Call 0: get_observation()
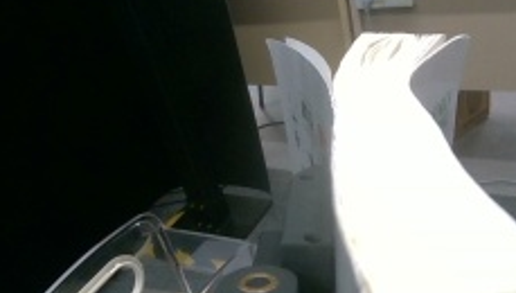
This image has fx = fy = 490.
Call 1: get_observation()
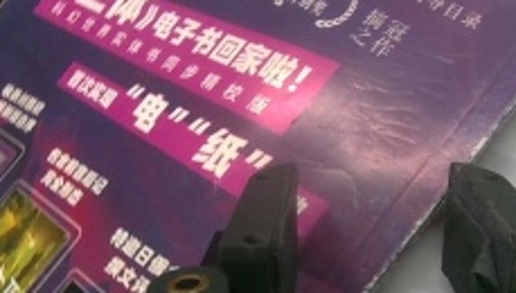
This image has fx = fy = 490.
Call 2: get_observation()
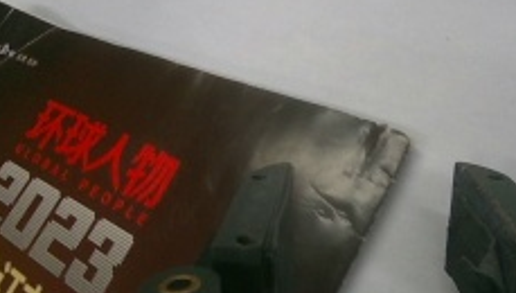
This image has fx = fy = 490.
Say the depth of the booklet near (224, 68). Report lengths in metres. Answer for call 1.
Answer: 0.13 metres
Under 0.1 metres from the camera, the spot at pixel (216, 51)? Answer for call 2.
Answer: No
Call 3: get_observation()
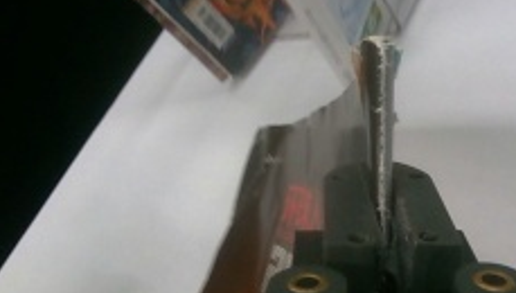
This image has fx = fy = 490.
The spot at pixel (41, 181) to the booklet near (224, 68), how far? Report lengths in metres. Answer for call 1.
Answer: 0.07 metres
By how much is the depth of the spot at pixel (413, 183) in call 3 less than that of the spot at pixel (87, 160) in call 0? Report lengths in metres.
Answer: 1.30 metres
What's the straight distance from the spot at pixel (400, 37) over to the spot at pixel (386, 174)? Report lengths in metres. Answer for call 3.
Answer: 0.25 metres
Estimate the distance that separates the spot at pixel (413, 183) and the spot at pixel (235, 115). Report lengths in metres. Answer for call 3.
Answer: 0.29 metres
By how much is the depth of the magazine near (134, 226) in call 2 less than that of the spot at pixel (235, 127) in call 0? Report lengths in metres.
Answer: 1.28 metres
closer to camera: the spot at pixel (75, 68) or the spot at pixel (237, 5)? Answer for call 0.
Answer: The spot at pixel (75, 68)
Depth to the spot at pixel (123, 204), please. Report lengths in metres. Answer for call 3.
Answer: 0.41 metres
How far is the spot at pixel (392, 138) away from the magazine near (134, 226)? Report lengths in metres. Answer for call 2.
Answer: 0.08 metres
